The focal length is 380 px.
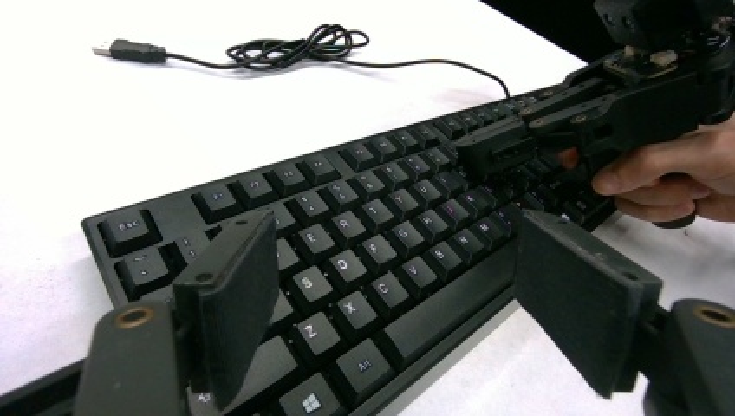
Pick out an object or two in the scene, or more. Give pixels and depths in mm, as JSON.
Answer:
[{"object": "loose USB plug", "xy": [130, 49], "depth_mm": 263}]

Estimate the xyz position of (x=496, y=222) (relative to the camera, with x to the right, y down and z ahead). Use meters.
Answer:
(0.073, 0.008, 0.214)

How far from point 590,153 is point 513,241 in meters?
0.061

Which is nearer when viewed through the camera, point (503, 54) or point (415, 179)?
point (415, 179)

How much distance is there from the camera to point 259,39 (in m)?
0.308

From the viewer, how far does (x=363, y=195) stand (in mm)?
203

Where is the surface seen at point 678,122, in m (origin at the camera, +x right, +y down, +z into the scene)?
(0.155, -0.043, 0.186)

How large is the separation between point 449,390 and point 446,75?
30.7 centimetres

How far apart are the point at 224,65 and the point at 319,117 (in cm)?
8.2

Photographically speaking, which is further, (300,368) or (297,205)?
(297,205)

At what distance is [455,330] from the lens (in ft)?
0.553

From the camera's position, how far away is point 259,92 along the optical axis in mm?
280

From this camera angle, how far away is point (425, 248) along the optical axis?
193mm

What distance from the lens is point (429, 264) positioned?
0.611ft

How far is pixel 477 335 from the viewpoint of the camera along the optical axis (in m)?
0.184

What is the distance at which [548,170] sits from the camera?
0.264m

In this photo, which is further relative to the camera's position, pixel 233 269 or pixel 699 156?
pixel 699 156

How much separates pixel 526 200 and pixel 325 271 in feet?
0.463
